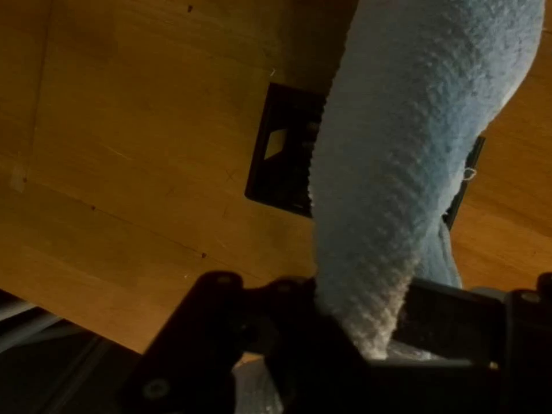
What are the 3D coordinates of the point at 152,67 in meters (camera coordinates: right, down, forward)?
(-0.121, -0.137, 0.417)

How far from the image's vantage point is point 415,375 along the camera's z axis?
91 millimetres

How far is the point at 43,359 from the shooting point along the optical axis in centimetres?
102.3

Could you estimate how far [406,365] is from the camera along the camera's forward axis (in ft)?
0.309

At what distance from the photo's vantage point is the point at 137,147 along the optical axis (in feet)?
1.449

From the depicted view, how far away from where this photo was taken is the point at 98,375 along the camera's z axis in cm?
103.3

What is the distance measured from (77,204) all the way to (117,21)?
20.1 cm

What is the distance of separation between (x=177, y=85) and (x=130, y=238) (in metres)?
0.177

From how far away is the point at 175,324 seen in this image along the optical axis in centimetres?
10.6

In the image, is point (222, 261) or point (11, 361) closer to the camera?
point (222, 261)

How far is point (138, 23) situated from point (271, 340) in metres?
0.385

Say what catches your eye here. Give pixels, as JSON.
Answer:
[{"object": "towel", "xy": [399, 132]}, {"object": "box", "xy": [263, 161]}]

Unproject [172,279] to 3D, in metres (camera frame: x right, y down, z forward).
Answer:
(-0.116, 0.081, 0.472)

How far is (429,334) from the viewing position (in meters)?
0.129

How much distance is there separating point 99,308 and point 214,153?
0.243 metres

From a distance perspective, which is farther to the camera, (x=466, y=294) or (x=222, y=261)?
(x=222, y=261)

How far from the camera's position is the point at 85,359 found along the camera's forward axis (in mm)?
1051

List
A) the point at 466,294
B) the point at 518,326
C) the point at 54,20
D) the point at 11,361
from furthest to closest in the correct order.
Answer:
the point at 11,361 → the point at 54,20 → the point at 466,294 → the point at 518,326
